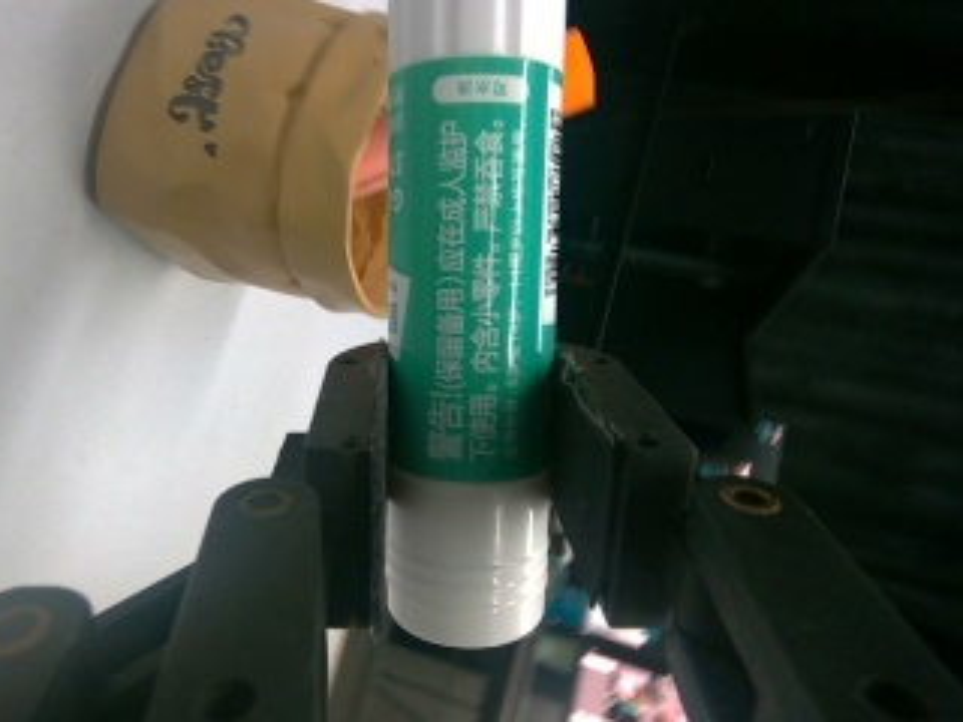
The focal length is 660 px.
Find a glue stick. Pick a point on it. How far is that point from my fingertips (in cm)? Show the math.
Where the fingertips would meet: pixel (459, 398), depth: about 11.2 cm
Glue stick: pixel (476, 49), depth: about 8.0 cm
Ahead = object depth - fingertip depth = 8.0 - 11.2 = -3.2 cm
Right of the fingertips: about 0.0 cm
Down from the fingertips: about -4.5 cm
Distance = sqrt(ahead^2 + right^2 + down^2) = sqrt((-3.2)^2 + 0.0^2 + (-4.5)^2) = 5.5 cm
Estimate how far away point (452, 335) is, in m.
0.09
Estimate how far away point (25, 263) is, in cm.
16.0
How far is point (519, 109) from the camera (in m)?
0.08
